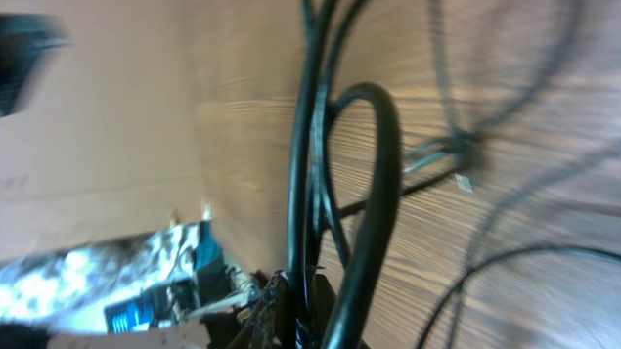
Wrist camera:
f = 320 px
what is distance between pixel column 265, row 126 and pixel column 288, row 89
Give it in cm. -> 10.5 centimeters
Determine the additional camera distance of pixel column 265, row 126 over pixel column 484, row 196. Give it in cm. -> 29.7 centimeters
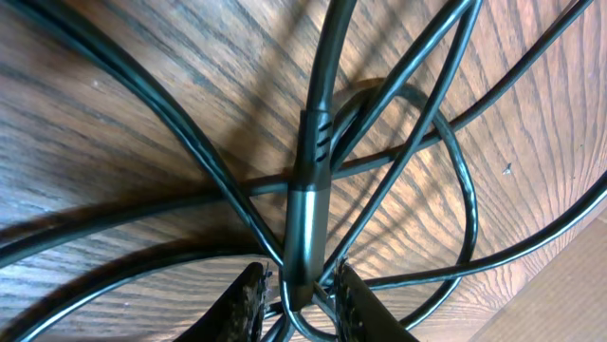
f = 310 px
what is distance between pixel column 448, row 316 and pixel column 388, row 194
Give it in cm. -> 28.7 centimeters
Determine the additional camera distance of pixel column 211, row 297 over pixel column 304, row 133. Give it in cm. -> 3.8 centimeters
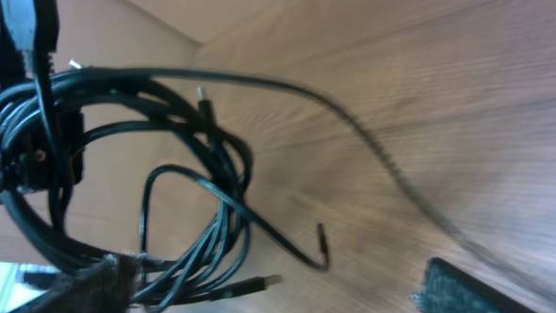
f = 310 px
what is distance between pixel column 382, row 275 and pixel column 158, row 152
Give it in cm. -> 86.4 centimeters
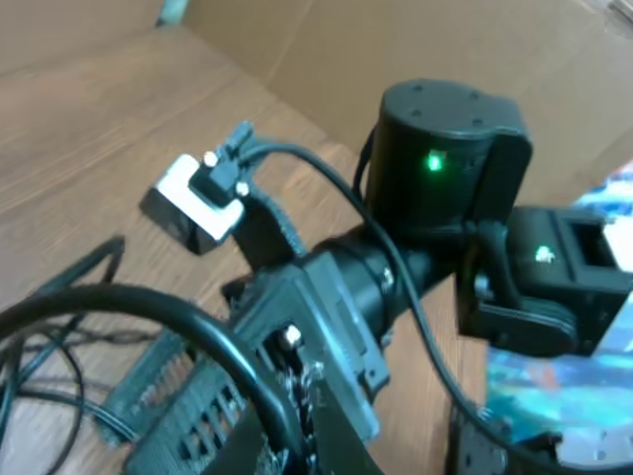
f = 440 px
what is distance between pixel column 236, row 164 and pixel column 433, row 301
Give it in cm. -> 59.8 centimeters
